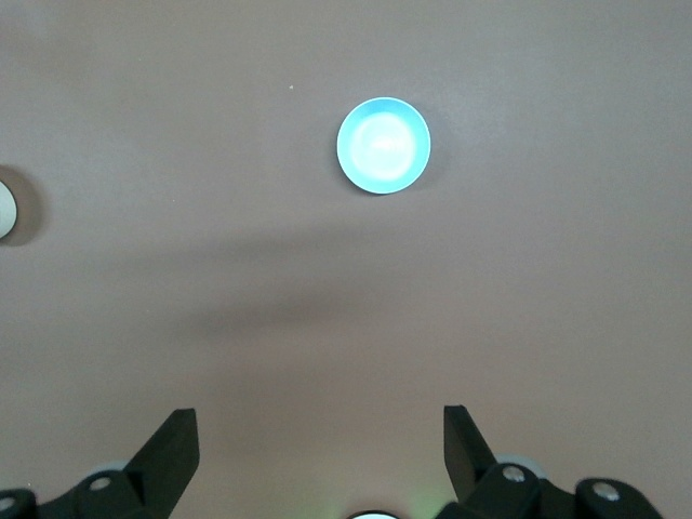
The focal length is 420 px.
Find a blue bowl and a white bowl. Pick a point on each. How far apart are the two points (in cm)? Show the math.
Blue bowl: pixel (383, 145), depth ~ 57.1 cm
White bowl: pixel (5, 209), depth ~ 59.7 cm
Offset in the image plane ~ 54.7 cm
Depth offset = 59.7 - 57.1 = 2.6 cm
Total distance = sqrt(offset in the image plane**2 + depth offset**2) = sqrt(54.7**2 + 2.6**2) = 54.8 cm
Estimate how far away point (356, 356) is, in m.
0.645
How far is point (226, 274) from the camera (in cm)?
62.8
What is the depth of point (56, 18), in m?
0.562
